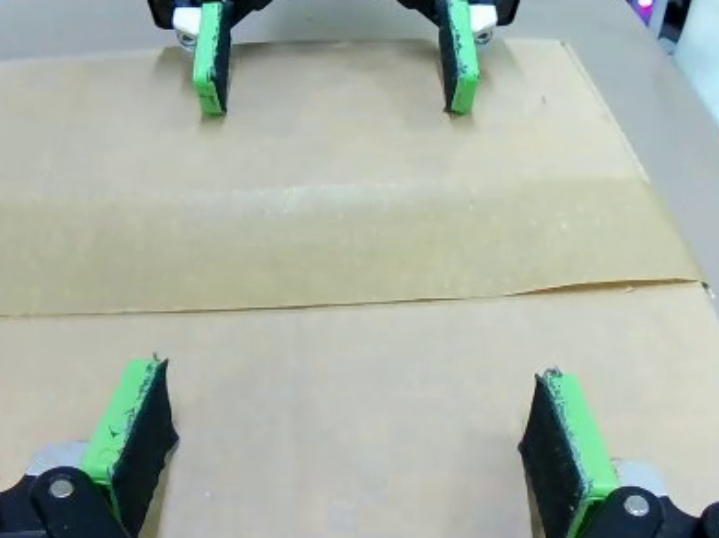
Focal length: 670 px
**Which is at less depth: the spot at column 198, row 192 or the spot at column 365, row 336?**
The spot at column 365, row 336

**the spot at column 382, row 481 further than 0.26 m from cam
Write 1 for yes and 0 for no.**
0

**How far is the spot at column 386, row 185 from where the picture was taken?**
About 0.209 m

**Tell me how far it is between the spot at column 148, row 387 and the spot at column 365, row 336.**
About 0.061 m

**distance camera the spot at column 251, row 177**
About 0.211 m

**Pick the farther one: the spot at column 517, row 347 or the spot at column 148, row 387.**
The spot at column 517, row 347

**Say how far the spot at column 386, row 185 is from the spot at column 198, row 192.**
About 0.059 m

